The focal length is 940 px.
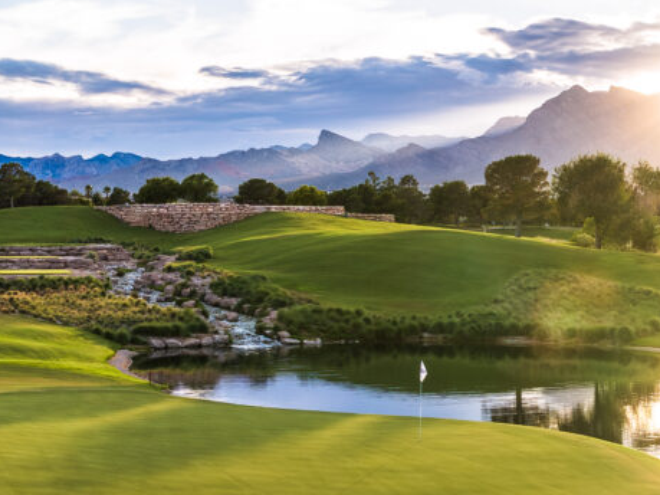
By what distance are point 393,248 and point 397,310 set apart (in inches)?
616

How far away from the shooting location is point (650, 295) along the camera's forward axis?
203ft

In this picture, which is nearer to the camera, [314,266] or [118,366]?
[118,366]

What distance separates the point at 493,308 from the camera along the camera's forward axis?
6016cm

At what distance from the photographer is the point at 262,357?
4826cm

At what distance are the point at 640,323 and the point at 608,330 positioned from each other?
3.30 m

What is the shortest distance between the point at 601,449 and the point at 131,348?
101ft

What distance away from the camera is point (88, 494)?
15352 mm

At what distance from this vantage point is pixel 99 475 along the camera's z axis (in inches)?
655

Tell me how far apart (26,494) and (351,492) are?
5542 mm

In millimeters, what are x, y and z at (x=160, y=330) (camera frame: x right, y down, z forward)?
(-9351, 4605, 51597)

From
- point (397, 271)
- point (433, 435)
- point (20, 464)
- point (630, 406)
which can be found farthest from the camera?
point (397, 271)

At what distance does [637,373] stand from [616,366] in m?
2.42

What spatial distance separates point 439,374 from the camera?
42843 mm

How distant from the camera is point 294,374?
42268 millimetres

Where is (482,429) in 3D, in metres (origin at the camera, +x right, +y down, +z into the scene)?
(3.90, 4.69, 24.04)

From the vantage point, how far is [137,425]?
2190 cm

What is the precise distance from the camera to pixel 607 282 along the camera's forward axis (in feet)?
214

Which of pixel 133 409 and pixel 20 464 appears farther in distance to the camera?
pixel 133 409

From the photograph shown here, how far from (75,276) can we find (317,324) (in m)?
19.5

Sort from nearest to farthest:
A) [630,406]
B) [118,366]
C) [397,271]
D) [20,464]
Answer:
[20,464] < [630,406] < [118,366] < [397,271]

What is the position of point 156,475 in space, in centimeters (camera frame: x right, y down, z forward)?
(-319, 418, 1702)
